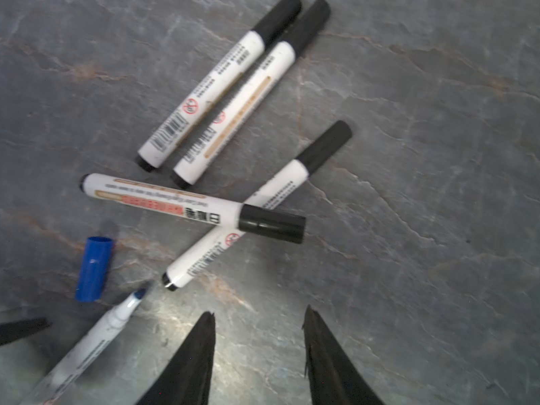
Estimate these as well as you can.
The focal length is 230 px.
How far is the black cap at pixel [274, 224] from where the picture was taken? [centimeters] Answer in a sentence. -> The distance between the lens and the black cap at pixel [274, 224] is 11.4 centimeters.
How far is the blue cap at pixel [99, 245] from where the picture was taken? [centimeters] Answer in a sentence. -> The distance between the lens and the blue cap at pixel [99, 245] is 13.7 centimeters.
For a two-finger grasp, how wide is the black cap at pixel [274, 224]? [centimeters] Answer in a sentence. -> The breadth of the black cap at pixel [274, 224] is about 1.3 centimeters.
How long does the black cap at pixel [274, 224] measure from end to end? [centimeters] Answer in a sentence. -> Tip to tip, the black cap at pixel [274, 224] measures about 3.3 centimeters.
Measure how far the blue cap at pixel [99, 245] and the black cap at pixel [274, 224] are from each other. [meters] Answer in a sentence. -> Between the blue cap at pixel [99, 245] and the black cap at pixel [274, 224], the distance is 0.108 meters.
